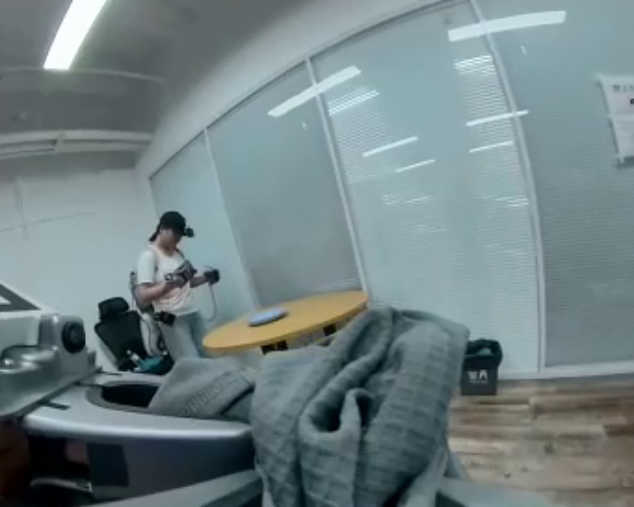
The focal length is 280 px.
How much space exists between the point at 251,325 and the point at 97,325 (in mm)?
1929

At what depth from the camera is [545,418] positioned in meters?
0.96

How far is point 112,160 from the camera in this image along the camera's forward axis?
2.91 metres

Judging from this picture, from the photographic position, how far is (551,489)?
587 millimetres

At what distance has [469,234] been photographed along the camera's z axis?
149.4cm

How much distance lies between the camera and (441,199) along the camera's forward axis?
61.40 inches

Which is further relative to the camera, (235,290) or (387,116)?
(235,290)

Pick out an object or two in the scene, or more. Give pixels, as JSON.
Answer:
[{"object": "garment", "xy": [348, 418]}]

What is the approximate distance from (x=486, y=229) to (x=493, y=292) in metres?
0.37

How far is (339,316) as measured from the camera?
1.23m

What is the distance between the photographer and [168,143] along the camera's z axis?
2.75 metres

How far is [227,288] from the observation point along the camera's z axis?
2579 mm

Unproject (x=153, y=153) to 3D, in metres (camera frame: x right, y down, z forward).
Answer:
(-1.747, -1.151, 2.903)

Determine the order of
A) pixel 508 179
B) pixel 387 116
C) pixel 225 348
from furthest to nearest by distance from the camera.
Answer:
pixel 387 116 > pixel 508 179 > pixel 225 348

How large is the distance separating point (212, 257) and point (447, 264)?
2037 mm

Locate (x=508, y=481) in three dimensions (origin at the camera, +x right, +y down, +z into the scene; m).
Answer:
(0.762, 0.853, 0.705)

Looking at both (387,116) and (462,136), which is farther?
(387,116)

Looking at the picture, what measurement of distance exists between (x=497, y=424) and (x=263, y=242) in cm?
203.4
